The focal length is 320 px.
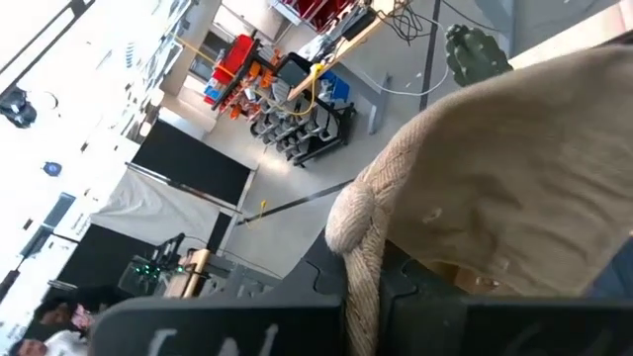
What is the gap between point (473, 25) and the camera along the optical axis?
2490 mm

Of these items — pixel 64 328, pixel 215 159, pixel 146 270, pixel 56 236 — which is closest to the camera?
pixel 146 270

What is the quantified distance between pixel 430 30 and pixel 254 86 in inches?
68.55

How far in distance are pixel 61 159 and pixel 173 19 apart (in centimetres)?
259.0

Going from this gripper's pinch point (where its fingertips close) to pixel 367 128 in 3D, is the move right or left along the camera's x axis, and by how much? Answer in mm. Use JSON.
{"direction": "right", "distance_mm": 463}

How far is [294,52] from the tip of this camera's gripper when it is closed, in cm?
274.6

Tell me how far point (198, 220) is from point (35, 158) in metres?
2.044

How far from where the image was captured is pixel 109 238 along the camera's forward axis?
3.942 meters

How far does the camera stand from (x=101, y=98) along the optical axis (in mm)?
4338

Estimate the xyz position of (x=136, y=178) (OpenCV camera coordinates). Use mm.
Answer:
(-2545, -33, 4445)

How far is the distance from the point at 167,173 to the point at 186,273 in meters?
2.489

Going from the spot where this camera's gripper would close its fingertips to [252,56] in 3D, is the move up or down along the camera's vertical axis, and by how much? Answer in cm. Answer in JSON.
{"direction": "up", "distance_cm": 110.9}

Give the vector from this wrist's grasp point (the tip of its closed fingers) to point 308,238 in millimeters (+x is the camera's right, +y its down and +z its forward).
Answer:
(-115, 532, 2943)

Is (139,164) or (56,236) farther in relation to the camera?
(139,164)

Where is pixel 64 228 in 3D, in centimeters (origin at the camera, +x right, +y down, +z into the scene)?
(-301.5, 57.0, 375.3)

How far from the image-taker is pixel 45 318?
313.5cm

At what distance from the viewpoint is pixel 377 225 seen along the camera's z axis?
0.081 metres

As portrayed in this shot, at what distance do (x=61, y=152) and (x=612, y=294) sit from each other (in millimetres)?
5058

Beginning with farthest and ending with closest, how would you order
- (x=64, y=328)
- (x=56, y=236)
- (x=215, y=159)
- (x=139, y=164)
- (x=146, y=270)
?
1. (x=215, y=159)
2. (x=139, y=164)
3. (x=56, y=236)
4. (x=64, y=328)
5. (x=146, y=270)

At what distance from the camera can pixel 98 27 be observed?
4.120 meters

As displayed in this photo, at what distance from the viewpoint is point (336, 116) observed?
3.371 metres

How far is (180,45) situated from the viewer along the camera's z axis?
16.135 feet

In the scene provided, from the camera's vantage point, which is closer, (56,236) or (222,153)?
(56,236)

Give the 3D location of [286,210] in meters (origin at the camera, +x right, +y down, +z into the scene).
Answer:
(-0.386, 0.344, 3.776)

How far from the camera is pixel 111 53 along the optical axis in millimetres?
4389

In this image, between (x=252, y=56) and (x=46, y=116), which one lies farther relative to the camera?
(x=46, y=116)

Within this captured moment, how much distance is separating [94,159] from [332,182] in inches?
128.36
